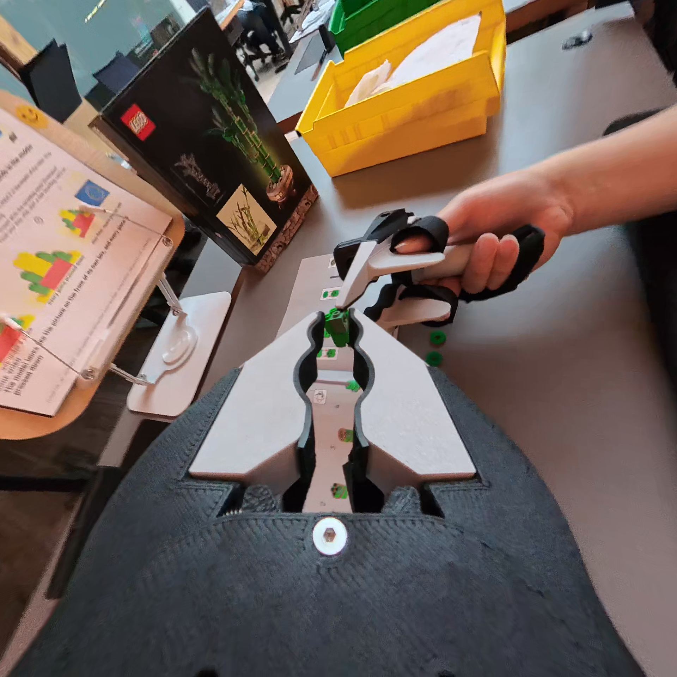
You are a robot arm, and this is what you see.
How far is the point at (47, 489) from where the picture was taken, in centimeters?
about 138.8 centimeters
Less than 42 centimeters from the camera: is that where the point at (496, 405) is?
yes
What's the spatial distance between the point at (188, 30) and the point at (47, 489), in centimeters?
about 197.0 centimeters
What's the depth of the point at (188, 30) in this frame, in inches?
about 12.7 inches
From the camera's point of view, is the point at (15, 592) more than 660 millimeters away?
yes
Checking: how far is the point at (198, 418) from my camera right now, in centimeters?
about 7.7 centimeters
